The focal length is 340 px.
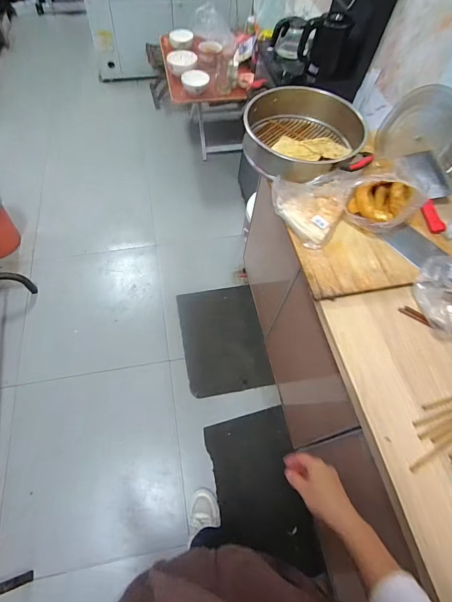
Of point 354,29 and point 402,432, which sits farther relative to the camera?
point 354,29

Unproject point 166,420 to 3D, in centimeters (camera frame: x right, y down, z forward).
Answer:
(-22.2, 43.0, 127.5)

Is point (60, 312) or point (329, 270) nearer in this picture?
point (329, 270)

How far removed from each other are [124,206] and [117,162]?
1.725 feet

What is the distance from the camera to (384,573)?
0.41 metres

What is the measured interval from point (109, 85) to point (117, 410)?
7.634 ft

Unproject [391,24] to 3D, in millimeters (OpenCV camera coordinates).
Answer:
(537, -901, 1026)

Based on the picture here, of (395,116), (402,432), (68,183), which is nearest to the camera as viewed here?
(402,432)

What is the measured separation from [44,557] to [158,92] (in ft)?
8.21

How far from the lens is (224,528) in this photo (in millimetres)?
1154

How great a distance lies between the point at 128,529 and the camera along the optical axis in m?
1.15

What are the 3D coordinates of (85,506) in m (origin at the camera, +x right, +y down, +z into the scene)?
(-0.466, 0.668, 1.165)

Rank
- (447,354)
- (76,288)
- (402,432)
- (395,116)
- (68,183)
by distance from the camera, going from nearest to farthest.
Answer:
1. (402,432)
2. (447,354)
3. (395,116)
4. (76,288)
5. (68,183)

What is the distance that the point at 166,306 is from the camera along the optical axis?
4.830 ft

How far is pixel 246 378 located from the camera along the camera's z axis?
1372mm

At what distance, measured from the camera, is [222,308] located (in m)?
1.49

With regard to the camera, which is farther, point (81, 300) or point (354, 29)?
point (81, 300)

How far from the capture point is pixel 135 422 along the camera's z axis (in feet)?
4.18

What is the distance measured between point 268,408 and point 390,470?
73.7cm

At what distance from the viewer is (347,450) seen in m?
0.84

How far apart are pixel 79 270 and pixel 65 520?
0.94 metres

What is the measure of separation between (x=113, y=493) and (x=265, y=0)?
7.339 ft

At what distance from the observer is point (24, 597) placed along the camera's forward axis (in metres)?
1.03
